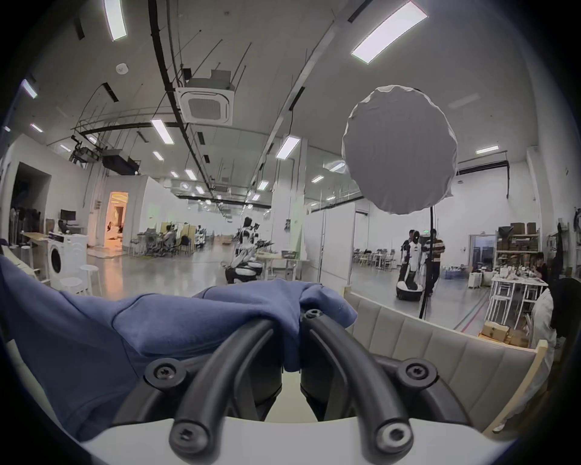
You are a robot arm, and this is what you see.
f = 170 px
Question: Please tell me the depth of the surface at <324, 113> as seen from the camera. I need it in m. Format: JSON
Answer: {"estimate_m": 4.761}

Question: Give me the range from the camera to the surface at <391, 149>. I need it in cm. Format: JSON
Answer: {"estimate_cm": 87.7}

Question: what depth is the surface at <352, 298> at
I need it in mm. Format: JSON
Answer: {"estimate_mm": 977}

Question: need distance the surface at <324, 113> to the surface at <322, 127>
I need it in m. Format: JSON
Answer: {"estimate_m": 0.818}

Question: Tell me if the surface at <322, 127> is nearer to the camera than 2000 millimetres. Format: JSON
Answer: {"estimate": false}

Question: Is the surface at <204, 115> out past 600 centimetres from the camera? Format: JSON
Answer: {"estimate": false}

